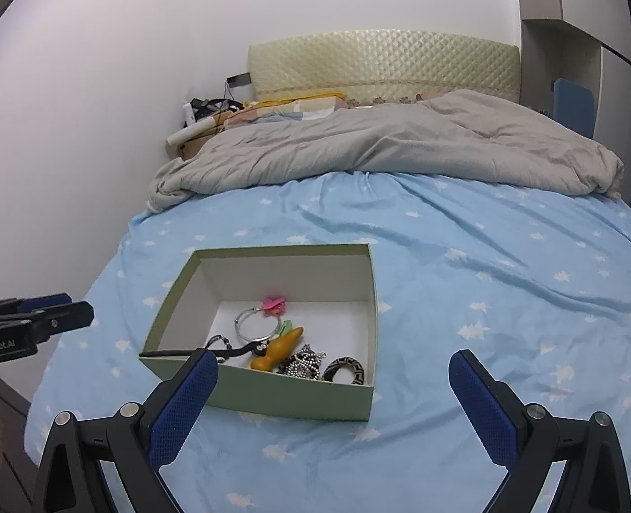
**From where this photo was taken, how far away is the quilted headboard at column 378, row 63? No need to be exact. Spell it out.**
Fifty-four inches.

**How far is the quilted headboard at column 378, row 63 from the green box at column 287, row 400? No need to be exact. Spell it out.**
Seventy inches.

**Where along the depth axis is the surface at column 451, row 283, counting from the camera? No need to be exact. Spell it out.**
Fifteen inches.

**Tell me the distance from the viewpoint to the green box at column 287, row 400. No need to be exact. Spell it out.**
Nine inches.

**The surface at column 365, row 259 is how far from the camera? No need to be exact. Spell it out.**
Thirteen inches.

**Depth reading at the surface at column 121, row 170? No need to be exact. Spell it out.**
Forty-three inches.

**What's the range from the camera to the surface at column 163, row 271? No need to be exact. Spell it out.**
Twenty-one inches.

